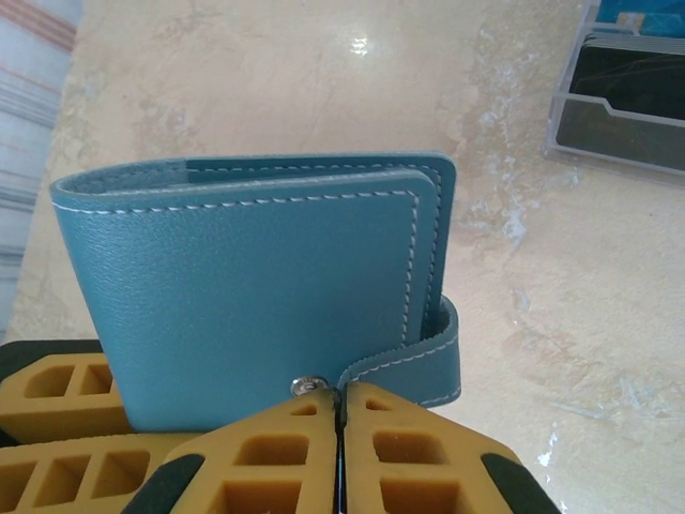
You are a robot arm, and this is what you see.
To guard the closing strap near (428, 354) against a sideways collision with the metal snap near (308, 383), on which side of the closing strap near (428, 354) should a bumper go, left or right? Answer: left
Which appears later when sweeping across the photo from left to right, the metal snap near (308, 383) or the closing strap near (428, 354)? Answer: the closing strap
